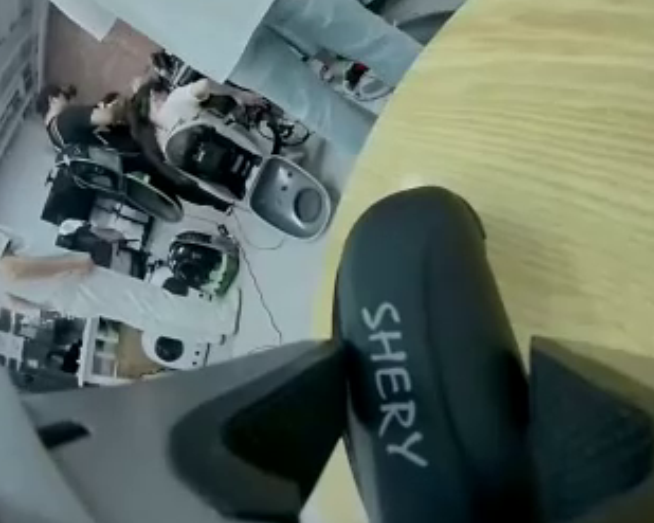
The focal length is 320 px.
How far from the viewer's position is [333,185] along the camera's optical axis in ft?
5.088

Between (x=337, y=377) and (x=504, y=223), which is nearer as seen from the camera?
(x=337, y=377)

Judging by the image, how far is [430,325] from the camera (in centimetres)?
9.5

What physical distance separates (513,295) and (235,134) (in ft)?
5.058

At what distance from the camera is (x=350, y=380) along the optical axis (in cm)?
10.5

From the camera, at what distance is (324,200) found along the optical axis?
59.82 inches

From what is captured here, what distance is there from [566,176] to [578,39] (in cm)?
8.6

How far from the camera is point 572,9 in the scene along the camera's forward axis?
0.355 feet

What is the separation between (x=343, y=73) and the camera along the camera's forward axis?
5.465ft

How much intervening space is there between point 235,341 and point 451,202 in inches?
77.71

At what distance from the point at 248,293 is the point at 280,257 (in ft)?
1.086

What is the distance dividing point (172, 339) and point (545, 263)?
231.2 cm

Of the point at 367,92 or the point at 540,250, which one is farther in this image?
the point at 367,92

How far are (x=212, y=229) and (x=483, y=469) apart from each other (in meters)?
2.437

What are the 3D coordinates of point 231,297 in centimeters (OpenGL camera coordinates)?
(-58.3, -22.6, -208.4)

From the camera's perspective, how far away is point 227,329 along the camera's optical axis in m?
2.040

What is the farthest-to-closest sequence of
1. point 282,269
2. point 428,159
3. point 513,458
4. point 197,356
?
point 197,356, point 282,269, point 428,159, point 513,458

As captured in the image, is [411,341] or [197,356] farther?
[197,356]

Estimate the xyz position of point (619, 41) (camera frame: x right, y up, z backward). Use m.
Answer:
(0.139, 0.105, -0.087)

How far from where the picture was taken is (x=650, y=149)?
0.258 feet

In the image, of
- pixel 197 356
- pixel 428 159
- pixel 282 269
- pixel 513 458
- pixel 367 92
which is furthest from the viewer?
pixel 197 356

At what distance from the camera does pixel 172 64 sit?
2971mm

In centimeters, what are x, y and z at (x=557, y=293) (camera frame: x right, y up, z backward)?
(9.0, -1.8, -10.8)
